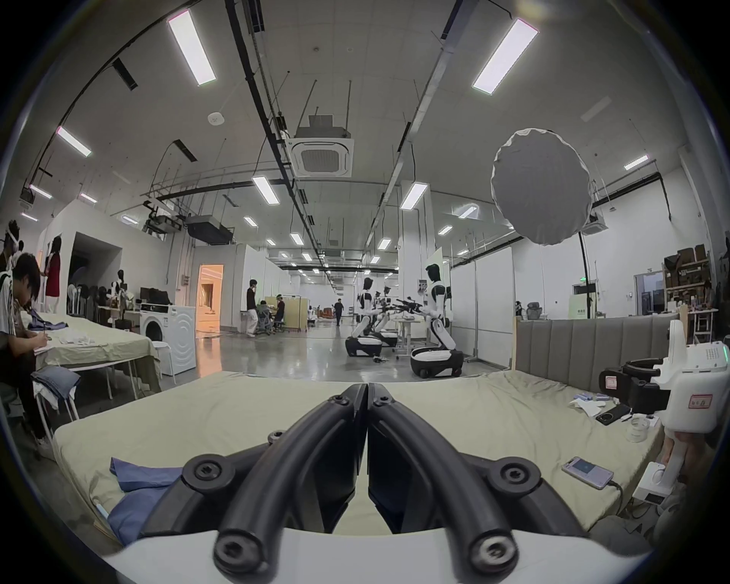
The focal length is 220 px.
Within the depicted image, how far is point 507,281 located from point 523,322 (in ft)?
6.104

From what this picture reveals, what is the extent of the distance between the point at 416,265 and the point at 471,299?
3108mm

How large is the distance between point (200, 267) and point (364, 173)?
22.172 feet

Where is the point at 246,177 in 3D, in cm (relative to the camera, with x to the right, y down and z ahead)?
(-384.2, -373.7, 567.3)

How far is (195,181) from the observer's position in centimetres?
533.0

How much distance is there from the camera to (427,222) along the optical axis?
22.096 feet

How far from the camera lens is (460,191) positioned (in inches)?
271.84

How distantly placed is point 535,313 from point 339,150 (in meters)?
5.850

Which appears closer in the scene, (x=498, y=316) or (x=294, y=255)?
(x=498, y=316)

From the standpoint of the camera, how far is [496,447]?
44.3cm

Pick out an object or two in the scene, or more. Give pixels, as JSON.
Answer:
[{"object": "shirt", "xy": [137, 494]}]

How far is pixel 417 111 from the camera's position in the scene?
9.059 feet

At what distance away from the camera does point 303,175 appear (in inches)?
136.61

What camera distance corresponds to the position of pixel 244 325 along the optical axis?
661.9 centimetres

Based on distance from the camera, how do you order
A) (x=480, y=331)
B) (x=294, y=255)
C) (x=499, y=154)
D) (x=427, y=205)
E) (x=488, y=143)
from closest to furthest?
1. (x=499, y=154)
2. (x=480, y=331)
3. (x=488, y=143)
4. (x=427, y=205)
5. (x=294, y=255)

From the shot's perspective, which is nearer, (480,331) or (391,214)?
(480,331)

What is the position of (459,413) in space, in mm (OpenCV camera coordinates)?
(371, 477, 720)

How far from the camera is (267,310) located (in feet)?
21.552
